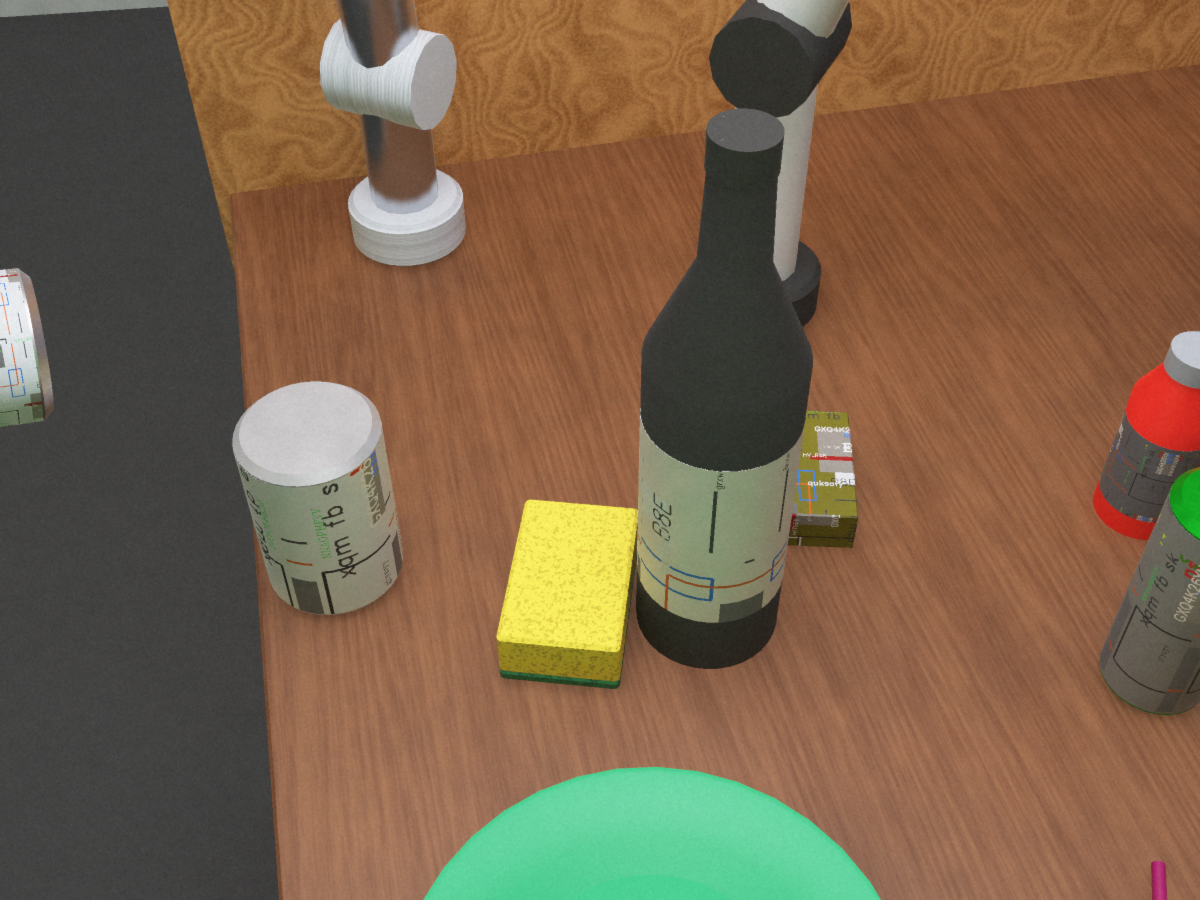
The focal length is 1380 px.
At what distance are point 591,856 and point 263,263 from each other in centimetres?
50.7

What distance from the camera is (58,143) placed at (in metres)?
2.456

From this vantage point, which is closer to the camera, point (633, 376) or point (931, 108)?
point (633, 376)

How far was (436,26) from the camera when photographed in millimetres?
958

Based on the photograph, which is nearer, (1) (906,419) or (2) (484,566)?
(2) (484,566)

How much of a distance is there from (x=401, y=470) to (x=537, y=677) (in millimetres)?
174

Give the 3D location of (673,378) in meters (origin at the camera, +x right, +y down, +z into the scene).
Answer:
(0.031, -0.031, 0.588)

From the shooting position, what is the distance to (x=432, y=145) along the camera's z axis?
36.33 inches

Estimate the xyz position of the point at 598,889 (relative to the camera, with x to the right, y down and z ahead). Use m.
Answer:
(-0.001, 0.201, 0.628)

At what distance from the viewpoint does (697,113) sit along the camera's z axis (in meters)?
1.057

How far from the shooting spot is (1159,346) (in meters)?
0.891

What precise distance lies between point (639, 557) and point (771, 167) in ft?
0.791

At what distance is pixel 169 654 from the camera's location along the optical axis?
5.507ft

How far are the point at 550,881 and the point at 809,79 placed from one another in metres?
0.441

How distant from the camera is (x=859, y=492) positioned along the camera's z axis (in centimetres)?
80.4

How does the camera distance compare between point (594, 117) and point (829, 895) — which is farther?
point (594, 117)

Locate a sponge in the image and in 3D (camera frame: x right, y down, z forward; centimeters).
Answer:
[569,595], at (-1.6, 7.5, 70.7)

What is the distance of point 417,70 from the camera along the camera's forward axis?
85.1cm
